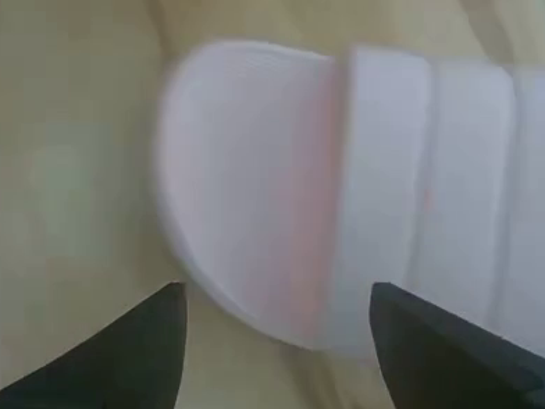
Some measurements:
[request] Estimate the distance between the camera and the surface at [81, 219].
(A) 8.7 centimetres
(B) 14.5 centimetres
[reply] (B) 14.5 centimetres
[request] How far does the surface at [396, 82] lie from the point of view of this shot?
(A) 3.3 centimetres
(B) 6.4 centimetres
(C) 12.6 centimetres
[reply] (C) 12.6 centimetres
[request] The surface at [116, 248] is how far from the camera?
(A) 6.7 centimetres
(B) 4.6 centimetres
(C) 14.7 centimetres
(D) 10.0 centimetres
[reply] (C) 14.7 centimetres
